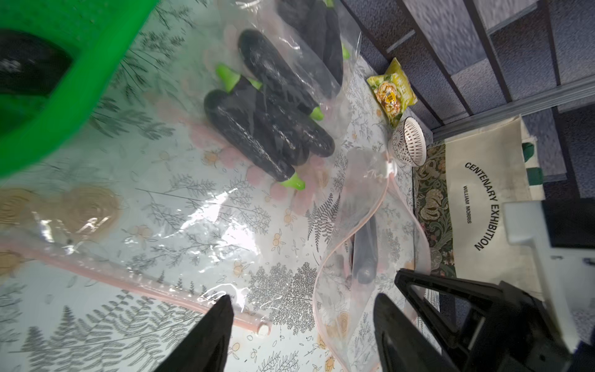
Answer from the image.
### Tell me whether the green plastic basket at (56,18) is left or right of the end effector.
Left.

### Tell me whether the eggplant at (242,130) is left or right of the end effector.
Left.

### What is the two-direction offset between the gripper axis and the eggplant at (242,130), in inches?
2.7 in left; 1.1 in up.

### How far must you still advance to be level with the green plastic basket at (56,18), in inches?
6.7 in.

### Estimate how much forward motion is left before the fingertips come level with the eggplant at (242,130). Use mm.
187 mm.

